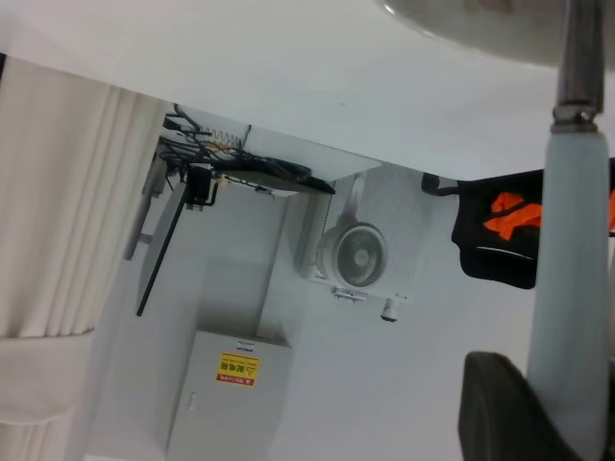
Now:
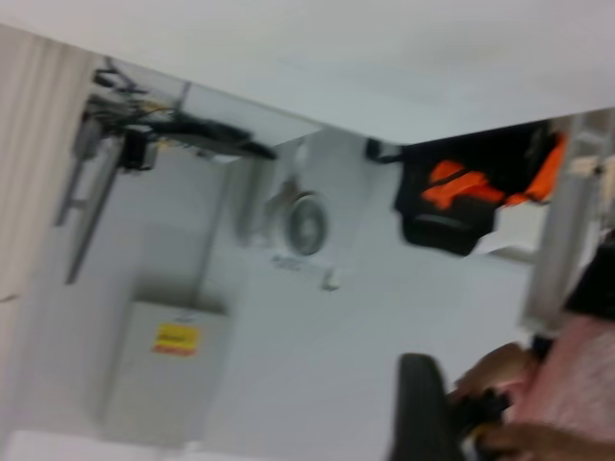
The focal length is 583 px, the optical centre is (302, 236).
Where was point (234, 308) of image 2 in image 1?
[294, 339]
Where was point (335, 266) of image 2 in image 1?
[393, 297]
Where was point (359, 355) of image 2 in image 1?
[420, 390]
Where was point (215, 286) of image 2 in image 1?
[274, 318]
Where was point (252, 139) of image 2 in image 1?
[309, 175]
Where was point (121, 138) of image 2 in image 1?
[184, 176]
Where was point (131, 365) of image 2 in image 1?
[193, 395]
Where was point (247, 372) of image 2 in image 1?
[306, 404]
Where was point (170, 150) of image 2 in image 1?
[230, 186]
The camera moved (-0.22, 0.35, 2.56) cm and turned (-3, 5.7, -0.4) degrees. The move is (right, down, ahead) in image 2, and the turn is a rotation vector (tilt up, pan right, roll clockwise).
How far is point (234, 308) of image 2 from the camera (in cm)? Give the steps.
Match in image 1: (294, 339)
Lens distortion: small
Corrected for the turn = (294, 339) rotated by (3, -5.7, 0.4) degrees = (235, 308)
Shift in x = 235 − 234 = 1 px, too small to triangulate
Estimated depth ≈ 244.5 cm
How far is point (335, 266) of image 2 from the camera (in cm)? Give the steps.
Match in image 1: (393, 297)
Lens distortion: small
Corrected for the turn = (393, 297) rotated by (3, -5.7, 0.4) degrees = (334, 266)
Shift in x = 334 − 335 = -1 px, too small to triangulate
Estimated depth ≈ 259.5 cm
